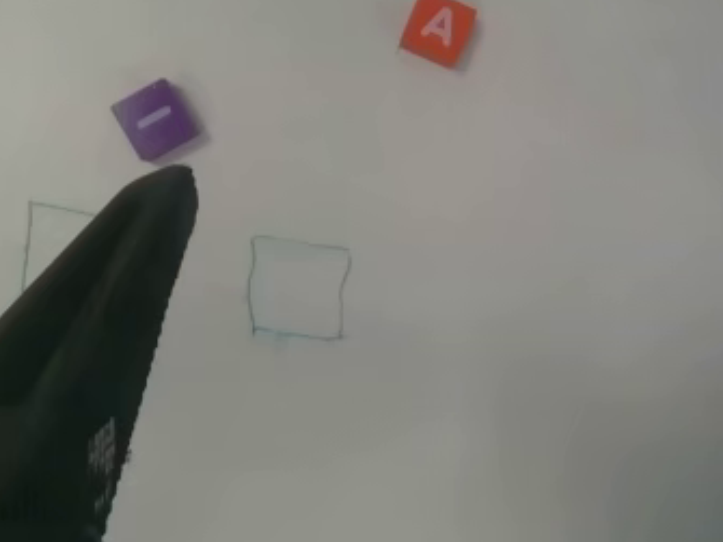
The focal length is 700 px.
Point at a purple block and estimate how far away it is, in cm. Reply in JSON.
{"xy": [156, 119], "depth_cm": 33.6}
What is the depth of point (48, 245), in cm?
34.7
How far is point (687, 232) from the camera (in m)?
0.379
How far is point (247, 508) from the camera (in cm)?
35.8
